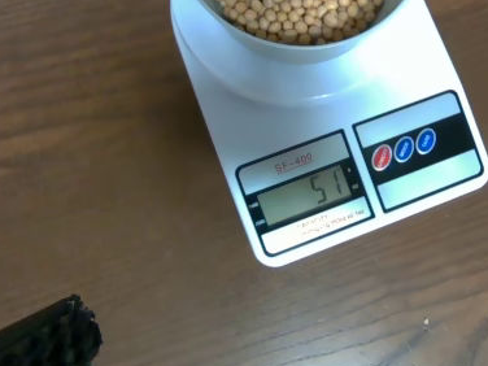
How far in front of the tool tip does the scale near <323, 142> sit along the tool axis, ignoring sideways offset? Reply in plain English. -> 16.5 cm.
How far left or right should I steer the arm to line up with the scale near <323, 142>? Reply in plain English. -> Roughly 1.4 cm right.
